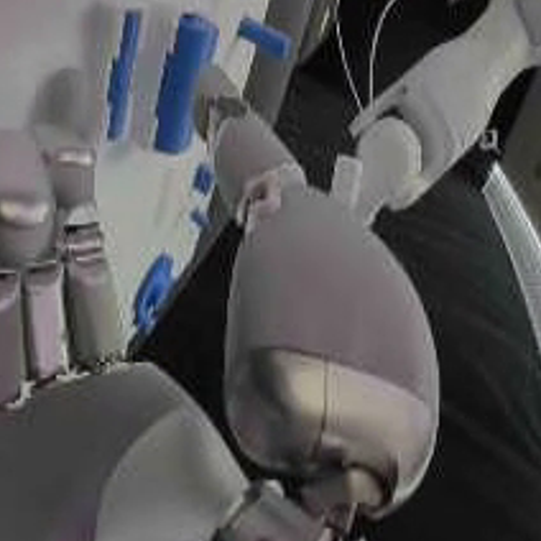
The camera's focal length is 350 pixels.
Can you tell how far the cylinder at (185,77) is from the camera?
A) 9.5 inches
B) 15.2 inches
C) 5.9 inches
D) 24.4 inches
C) 5.9 inches
What's the z-distance of the spot at pixel (182,256) from the camera?
A) 38.2 inches
B) 17.5 inches
C) 83.3 inches
B) 17.5 inches
I need to know which of the spot at pixel (59,1) and the spot at pixel (151,223) is farther from the camera.
A) the spot at pixel (151,223)
B) the spot at pixel (59,1)
A) the spot at pixel (151,223)
